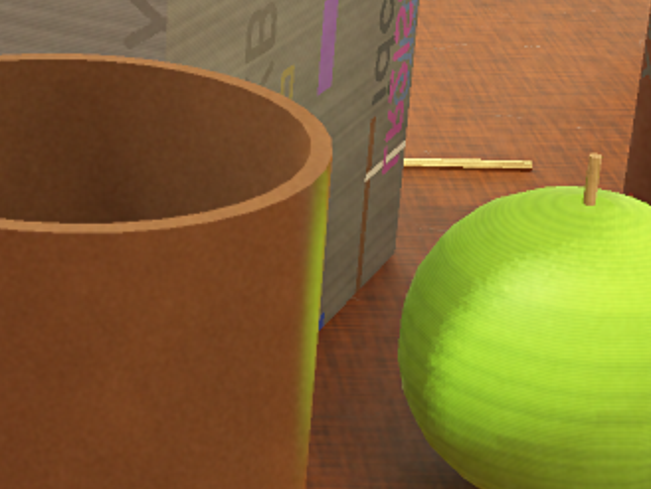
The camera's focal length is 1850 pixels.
The camera is separated from the mug at (22, 450) by 238 millimeters.
The z-distance from the camera to point (206, 339) is 240 millimeters.
Looking through the camera, point (535, 478) is about 362 millimeters away.
The estimated depth of point (129, 208) from the camera is 301 millimeters.
In the real scene, point (210, 153) and the mug at (22, 450) are separated by 71 millimeters, point to point.
The distance between the lens and point (210, 153) is 292 millimeters.
